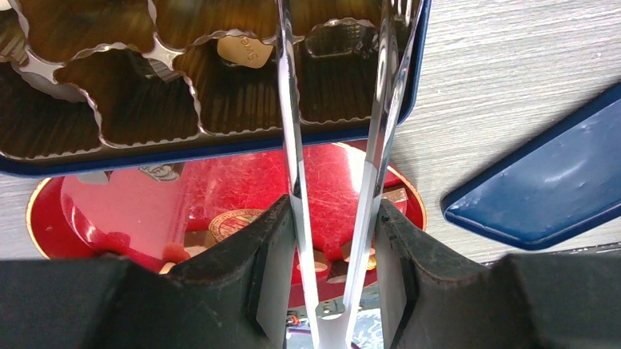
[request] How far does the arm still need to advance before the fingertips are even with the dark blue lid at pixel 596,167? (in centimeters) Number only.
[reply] 10.1
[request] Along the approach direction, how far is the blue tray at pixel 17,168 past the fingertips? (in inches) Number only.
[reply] 0.4
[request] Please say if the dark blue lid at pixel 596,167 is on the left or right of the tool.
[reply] right
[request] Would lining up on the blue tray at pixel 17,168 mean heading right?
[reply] No
